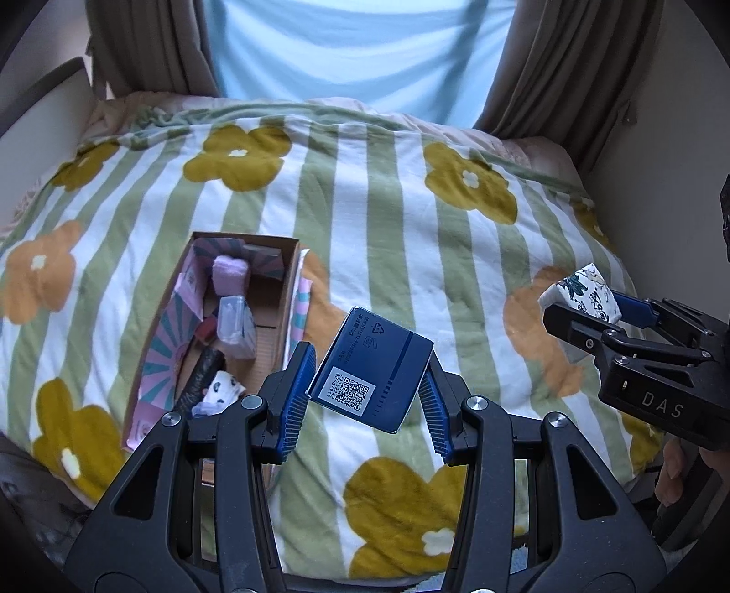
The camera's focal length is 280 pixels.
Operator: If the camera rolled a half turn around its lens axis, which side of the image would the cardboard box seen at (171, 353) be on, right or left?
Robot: right
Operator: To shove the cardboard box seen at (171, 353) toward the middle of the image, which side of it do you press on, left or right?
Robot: left
